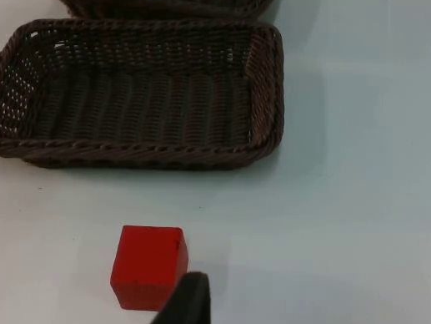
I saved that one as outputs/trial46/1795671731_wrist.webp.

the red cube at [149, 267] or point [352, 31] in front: red cube at [149, 267]
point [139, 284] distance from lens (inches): 15
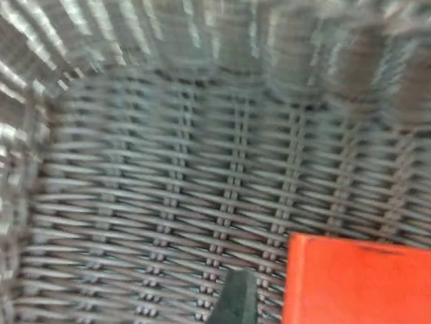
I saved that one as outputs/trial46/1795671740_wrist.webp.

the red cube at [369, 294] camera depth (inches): 6
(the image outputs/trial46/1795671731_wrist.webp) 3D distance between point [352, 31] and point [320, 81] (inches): 4
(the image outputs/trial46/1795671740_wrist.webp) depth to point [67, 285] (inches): 8
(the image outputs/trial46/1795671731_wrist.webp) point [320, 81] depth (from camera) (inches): 23
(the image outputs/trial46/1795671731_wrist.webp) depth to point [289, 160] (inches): 20
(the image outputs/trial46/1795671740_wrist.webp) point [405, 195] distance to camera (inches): 8
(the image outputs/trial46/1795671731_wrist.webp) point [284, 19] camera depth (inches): 26
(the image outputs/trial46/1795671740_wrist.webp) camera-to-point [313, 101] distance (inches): 8
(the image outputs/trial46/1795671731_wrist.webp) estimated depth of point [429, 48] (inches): 24
